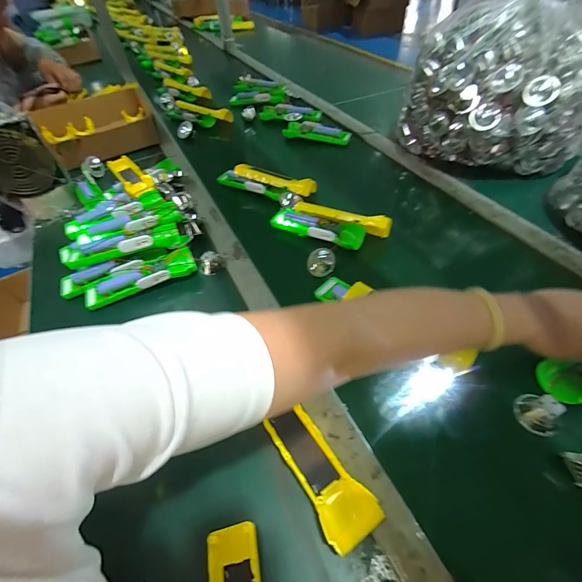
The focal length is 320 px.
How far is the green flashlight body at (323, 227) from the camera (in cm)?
55.4
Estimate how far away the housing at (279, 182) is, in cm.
63.5
